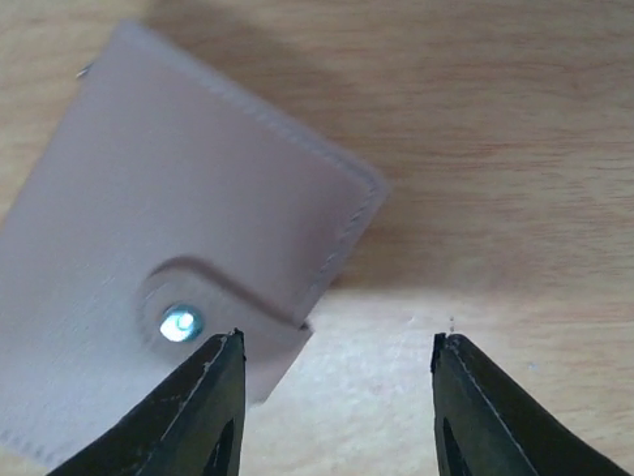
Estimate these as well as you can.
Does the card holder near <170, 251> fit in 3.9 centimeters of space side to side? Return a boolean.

False

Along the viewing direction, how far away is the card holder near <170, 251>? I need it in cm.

12.0 centimeters.

